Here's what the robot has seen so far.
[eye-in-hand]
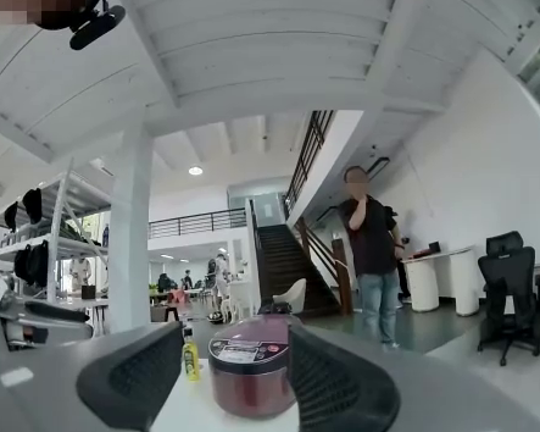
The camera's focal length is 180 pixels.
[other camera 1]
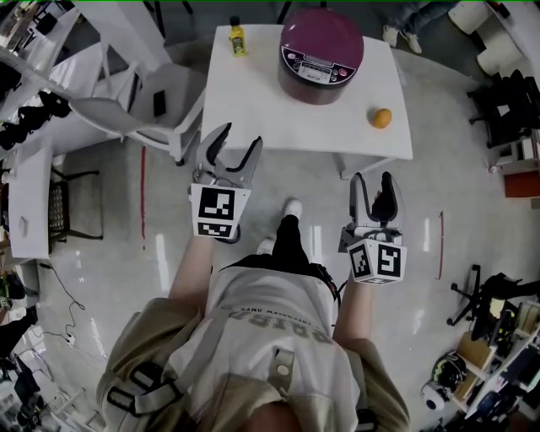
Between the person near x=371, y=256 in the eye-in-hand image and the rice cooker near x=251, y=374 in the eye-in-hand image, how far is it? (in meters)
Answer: About 1.29 meters.
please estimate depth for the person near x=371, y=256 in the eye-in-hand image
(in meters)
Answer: About 1.32 meters.
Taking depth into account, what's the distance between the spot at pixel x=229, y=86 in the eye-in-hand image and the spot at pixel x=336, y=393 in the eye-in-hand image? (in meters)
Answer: About 2.04 meters.
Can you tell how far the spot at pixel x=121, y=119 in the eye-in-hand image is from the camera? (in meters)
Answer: About 1.45 meters.
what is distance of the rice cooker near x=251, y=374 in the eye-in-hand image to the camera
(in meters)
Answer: About 0.30 meters.
